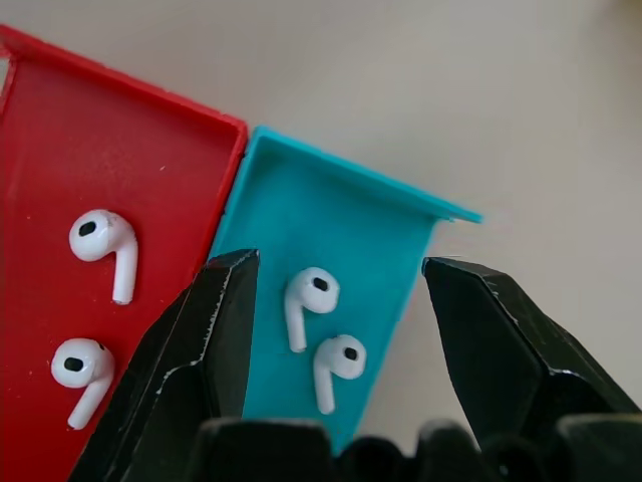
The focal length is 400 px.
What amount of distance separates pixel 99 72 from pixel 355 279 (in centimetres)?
10.3

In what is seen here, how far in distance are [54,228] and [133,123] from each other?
1.67 inches

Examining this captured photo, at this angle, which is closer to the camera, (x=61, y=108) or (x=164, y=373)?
(x=164, y=373)

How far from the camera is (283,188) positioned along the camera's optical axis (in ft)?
0.443

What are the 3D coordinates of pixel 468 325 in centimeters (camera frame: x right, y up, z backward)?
(3.1, -1.7, -8.1)

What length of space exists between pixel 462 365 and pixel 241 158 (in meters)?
0.086

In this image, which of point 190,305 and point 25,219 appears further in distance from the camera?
point 25,219

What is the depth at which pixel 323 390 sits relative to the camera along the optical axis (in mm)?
140

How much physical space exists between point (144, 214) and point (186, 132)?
30 mm

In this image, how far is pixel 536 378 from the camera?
0.062 meters

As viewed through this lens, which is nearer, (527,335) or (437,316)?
(527,335)

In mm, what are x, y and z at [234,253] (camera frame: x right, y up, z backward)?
(-21, -4, -108)

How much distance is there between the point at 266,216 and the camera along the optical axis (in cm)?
13.5

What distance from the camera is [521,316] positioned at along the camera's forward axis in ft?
0.226

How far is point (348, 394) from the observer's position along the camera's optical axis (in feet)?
0.480

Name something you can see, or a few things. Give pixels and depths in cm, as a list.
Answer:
- blue tray (391, 216): 14.4 cm

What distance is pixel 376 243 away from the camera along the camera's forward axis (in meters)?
0.145

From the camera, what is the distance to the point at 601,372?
62 millimetres
